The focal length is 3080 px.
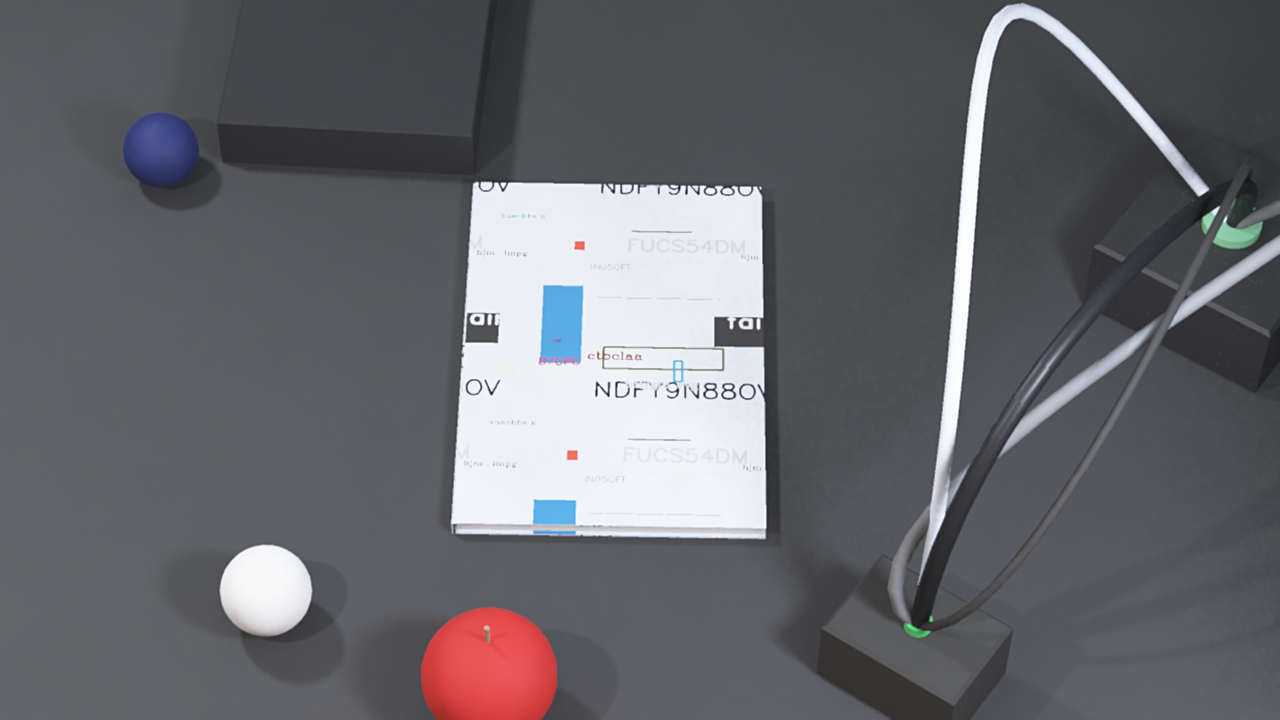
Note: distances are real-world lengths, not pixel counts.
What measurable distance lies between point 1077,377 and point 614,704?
27.1 centimetres

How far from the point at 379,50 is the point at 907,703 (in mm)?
486

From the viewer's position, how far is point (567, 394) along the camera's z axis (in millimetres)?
1544

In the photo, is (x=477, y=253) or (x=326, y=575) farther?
(x=477, y=253)

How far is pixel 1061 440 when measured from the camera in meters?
1.540

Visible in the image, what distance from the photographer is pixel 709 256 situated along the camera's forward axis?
1.603 metres

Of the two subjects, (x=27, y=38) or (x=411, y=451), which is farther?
(x=27, y=38)

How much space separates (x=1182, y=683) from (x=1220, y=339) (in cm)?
19.3

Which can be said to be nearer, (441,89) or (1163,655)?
(1163,655)

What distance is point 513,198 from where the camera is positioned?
1627mm

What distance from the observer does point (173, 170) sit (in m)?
1.619

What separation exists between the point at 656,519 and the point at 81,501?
28.2 centimetres

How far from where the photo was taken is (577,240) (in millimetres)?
1609

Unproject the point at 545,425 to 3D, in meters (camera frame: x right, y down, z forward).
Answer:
(-0.047, 0.033, 1.532)

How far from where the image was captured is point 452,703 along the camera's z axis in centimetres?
139.0

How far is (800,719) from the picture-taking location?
4.710 feet

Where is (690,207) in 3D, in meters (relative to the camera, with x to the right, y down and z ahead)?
(0.027, -0.080, 1.624)
